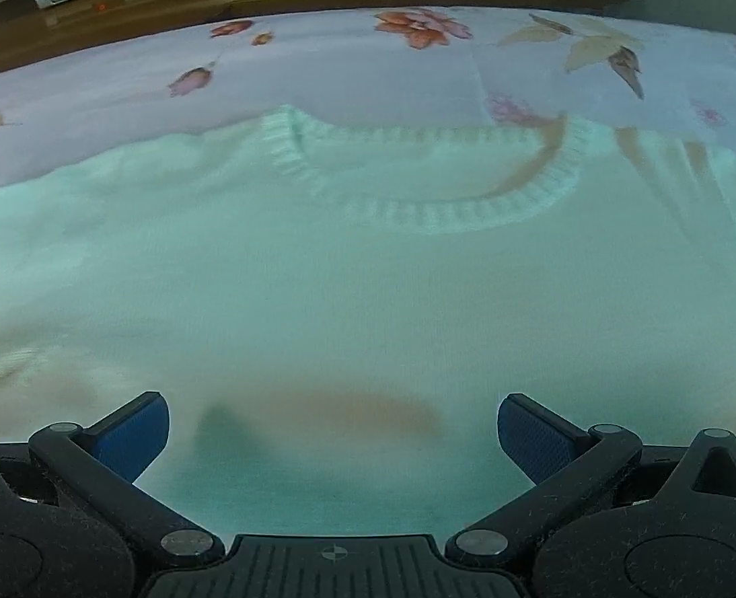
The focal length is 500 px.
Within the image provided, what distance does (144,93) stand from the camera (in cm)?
30.3

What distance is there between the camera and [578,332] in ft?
0.588

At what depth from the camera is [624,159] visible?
234 millimetres

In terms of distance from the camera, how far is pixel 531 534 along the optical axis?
0.218 feet

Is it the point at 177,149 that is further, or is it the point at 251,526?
the point at 177,149

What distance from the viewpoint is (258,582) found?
0.180 feet

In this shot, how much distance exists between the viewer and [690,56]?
0.316 m

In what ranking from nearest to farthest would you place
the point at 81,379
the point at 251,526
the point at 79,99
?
the point at 251,526 → the point at 81,379 → the point at 79,99

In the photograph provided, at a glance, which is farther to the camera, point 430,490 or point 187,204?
point 187,204

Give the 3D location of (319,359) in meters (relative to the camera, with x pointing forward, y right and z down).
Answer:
(0.179, -0.017, 0.022)

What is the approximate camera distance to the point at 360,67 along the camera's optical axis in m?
0.301

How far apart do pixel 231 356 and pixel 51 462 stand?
4.09 inches

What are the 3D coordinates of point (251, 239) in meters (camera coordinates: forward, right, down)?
(0.213, -0.050, -0.025)

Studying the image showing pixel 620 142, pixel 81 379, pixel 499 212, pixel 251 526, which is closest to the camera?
pixel 251 526

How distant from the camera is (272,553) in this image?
0.200 feet

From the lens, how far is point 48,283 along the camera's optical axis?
8.03 inches

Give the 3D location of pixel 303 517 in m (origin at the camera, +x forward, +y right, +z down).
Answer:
(0.147, -0.020, 0.069)

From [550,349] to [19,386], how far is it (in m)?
0.212

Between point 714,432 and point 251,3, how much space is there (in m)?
0.704

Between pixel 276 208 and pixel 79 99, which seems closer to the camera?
pixel 276 208

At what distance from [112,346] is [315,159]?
132 mm

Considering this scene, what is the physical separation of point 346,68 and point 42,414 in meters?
0.264

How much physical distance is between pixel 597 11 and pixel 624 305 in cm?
66.1
